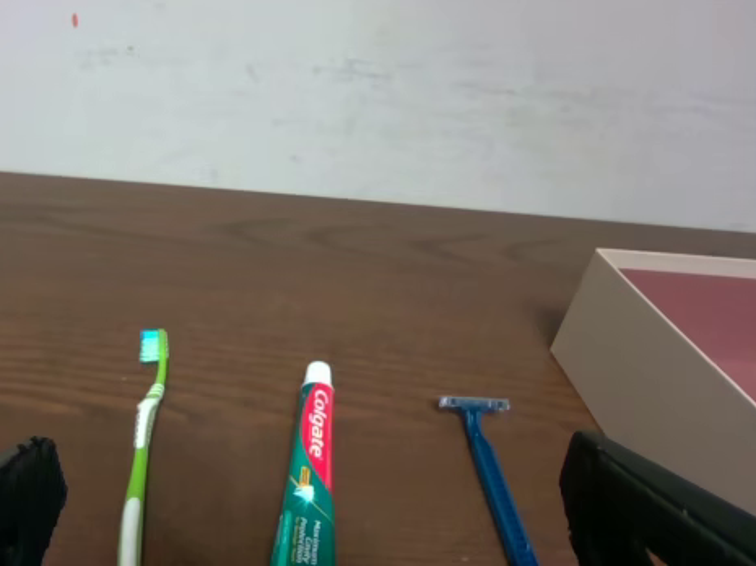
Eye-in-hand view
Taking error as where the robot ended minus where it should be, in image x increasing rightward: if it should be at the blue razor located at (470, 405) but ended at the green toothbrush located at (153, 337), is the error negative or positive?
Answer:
Negative
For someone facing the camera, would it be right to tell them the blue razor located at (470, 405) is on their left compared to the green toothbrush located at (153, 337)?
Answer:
Yes
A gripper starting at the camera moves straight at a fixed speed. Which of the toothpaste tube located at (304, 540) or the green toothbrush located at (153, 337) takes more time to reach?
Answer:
The green toothbrush
